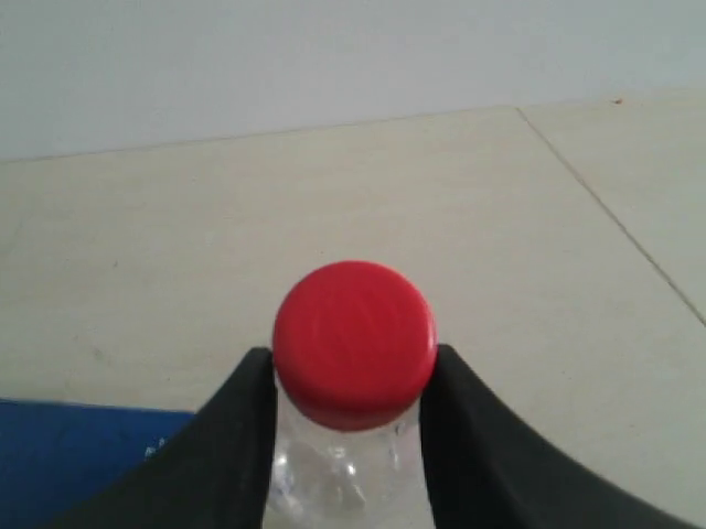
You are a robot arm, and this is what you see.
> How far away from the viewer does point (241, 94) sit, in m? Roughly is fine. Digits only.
0.49
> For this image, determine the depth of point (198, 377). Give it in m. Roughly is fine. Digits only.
0.34
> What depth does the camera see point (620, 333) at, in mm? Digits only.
380
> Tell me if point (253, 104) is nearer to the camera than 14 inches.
no
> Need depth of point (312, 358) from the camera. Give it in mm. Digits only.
98
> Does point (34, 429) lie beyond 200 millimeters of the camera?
yes
